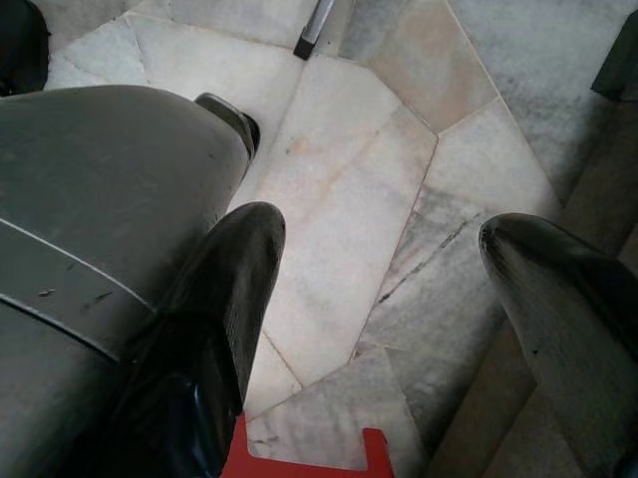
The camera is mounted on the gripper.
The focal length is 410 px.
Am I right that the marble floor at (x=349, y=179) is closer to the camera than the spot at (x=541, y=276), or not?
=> No
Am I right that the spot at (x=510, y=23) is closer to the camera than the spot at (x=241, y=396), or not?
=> No
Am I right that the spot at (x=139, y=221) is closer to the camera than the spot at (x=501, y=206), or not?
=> Yes
